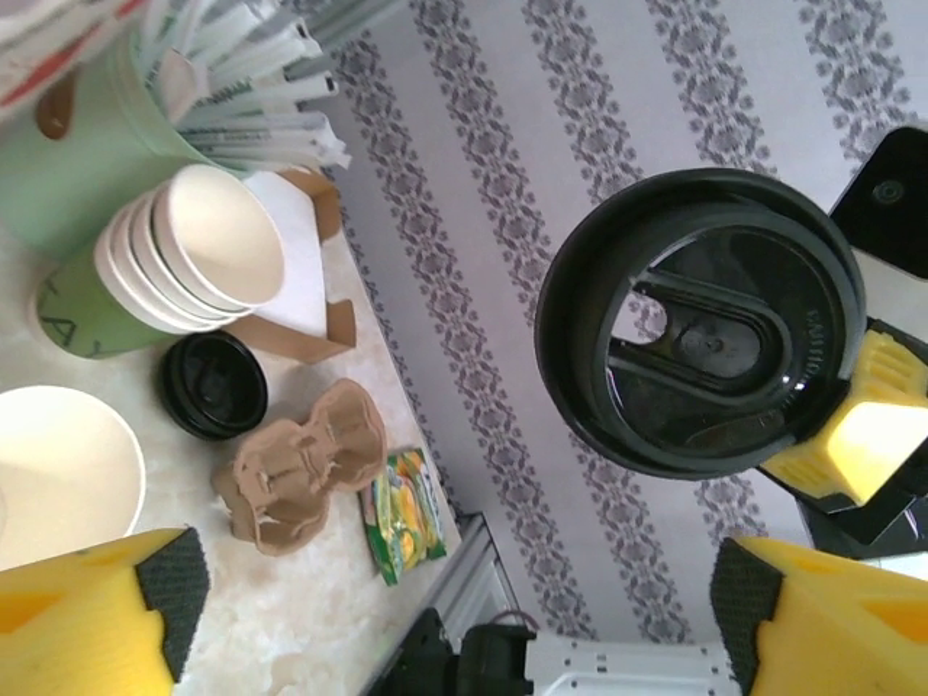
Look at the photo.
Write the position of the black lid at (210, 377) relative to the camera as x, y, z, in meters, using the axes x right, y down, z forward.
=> (-0.199, 0.020, 0.465)
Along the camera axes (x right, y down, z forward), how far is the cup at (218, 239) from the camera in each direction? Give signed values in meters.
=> (-0.147, -0.070, 0.355)
